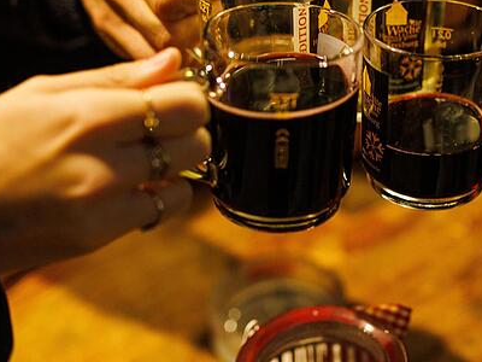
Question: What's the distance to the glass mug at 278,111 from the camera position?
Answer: 17.7 in

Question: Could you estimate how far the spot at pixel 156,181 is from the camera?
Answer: 17.4 in

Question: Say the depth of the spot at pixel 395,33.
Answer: 21.0 in

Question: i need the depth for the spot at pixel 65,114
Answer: 16.1 in

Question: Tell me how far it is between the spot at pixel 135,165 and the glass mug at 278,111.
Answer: 2.6 in

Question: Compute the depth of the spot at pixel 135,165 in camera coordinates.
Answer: 16.7 in

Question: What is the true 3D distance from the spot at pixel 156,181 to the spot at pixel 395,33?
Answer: 6.2 in

